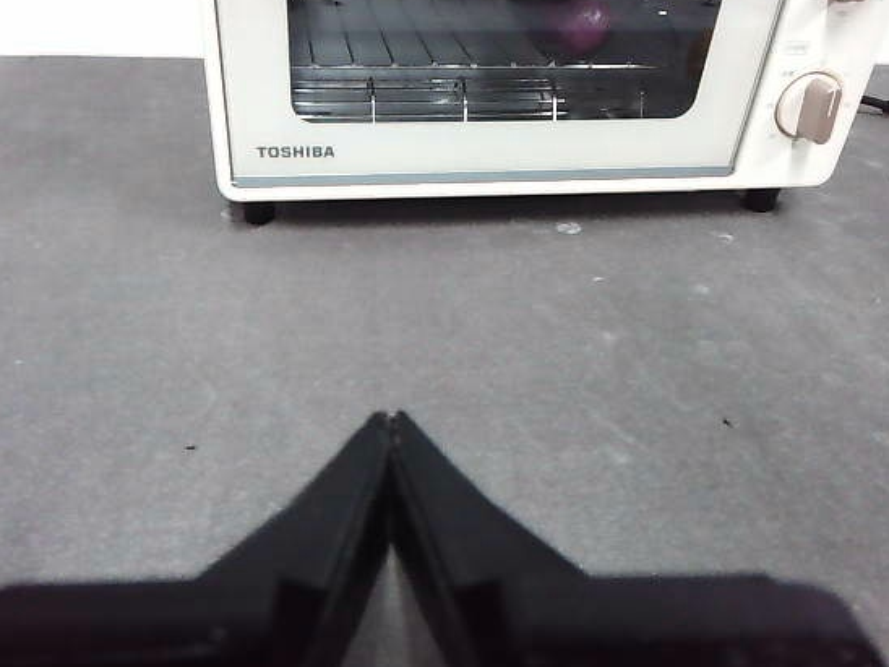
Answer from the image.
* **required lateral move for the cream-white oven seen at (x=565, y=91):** right
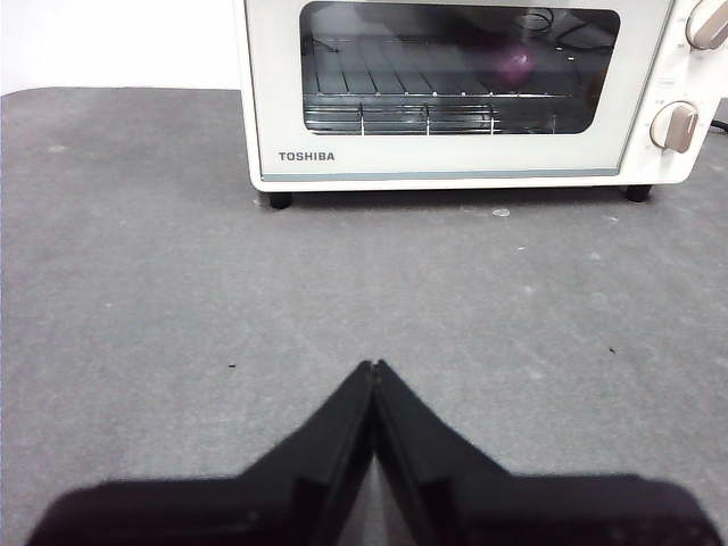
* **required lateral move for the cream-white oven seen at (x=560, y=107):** right
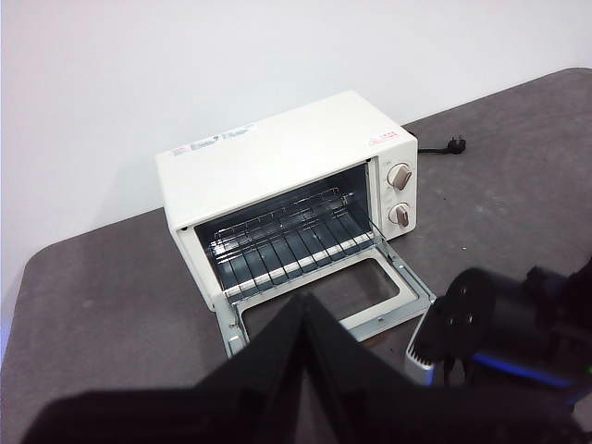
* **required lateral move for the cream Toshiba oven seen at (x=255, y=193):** left
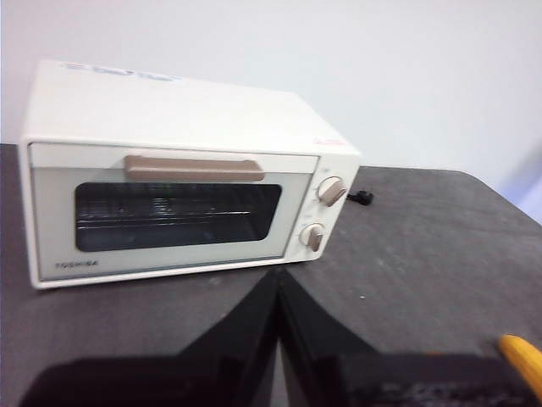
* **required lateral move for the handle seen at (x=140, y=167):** left
